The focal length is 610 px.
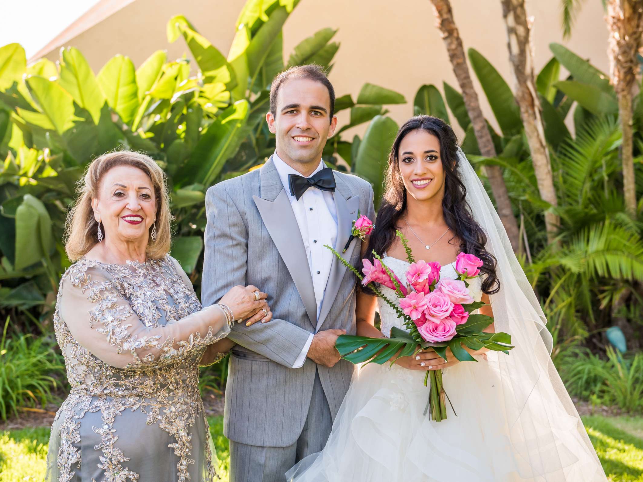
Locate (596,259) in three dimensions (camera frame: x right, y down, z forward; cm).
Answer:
(267, 18, 598)

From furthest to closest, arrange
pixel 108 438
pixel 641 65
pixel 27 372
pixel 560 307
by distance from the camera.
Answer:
pixel 641 65 > pixel 560 307 > pixel 27 372 > pixel 108 438

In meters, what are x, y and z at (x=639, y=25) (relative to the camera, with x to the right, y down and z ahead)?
(2.99, -2.03, 5.78)

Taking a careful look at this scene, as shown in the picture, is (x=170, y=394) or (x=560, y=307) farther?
(x=560, y=307)

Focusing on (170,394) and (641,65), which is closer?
(170,394)

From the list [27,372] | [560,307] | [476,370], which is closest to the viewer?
[476,370]

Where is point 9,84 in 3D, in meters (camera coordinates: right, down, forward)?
(-2.98, -1.49, 5.87)

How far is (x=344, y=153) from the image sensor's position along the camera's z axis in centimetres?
692

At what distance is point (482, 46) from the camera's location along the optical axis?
9021mm

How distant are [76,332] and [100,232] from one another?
0.44m

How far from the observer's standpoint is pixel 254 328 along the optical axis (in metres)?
2.38

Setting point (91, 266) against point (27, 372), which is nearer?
point (91, 266)

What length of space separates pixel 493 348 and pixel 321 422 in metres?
0.77

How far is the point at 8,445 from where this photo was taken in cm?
428

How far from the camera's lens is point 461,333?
2269 mm

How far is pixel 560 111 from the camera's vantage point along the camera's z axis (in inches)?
302

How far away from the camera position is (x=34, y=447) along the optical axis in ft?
13.8

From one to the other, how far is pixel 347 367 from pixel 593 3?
335 inches

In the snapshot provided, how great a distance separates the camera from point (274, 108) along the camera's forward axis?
2.67m

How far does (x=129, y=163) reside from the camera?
2.42 m

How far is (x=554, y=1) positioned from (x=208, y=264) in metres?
8.45

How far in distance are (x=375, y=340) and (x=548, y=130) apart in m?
5.86

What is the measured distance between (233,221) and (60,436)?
1.02 meters
